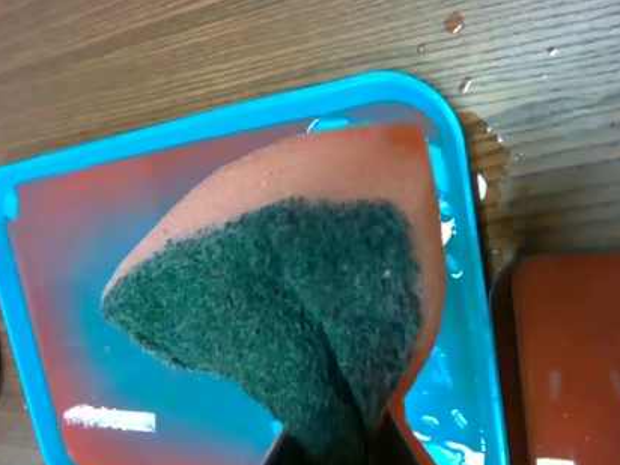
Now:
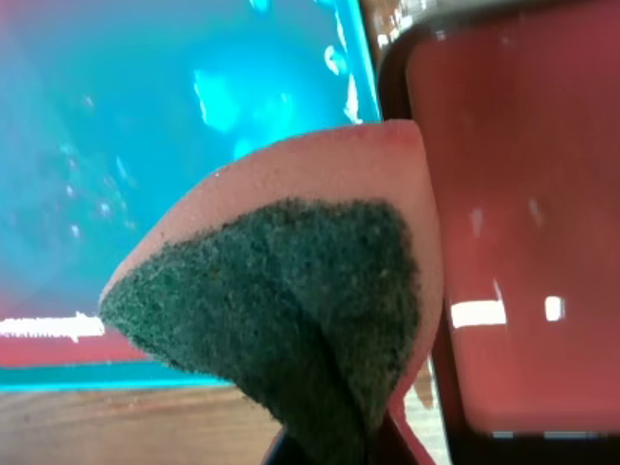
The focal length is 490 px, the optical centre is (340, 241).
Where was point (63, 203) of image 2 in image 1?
hidden
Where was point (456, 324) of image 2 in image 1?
out of view
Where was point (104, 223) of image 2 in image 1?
hidden
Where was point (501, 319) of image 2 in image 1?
out of view
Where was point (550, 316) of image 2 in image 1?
out of view
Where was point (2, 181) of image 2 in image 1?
hidden
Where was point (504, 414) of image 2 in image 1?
out of view
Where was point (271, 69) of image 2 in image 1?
hidden
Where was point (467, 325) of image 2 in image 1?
out of view
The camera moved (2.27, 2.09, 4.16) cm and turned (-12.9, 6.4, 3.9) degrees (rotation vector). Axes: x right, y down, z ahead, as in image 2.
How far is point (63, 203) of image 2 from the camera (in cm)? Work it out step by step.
Same point in image 1: hidden, so can't triangulate
Estimated depth ≈ 32.6 cm
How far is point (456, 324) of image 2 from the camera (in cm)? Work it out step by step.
Same point in image 1: out of view, so can't triangulate
Estimated depth ≈ 29.1 cm
